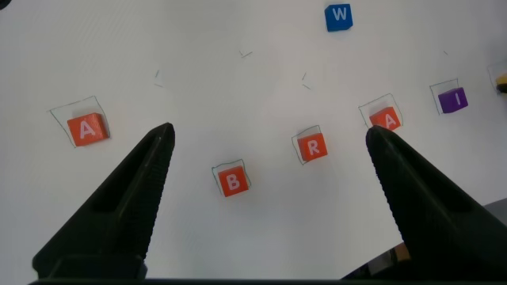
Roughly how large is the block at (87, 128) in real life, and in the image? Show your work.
Actual size: about 3.0 cm
Edges: (83, 116), (92, 143)
Size in the image = sqrt((92 - 83)^2 + (143 - 116)^2) = 28 px
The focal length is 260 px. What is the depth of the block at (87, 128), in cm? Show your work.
Depth = focal length * actual size / size in the image = 260 * 3.0 / 28 = 27.9 cm
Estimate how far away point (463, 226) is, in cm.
6.7
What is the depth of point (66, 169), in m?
0.284
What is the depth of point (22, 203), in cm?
27.6
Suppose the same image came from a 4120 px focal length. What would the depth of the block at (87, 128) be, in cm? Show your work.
Depth = focal length * actual size / size in the image = 4120 * 3.0 / 28 = 441.4 cm
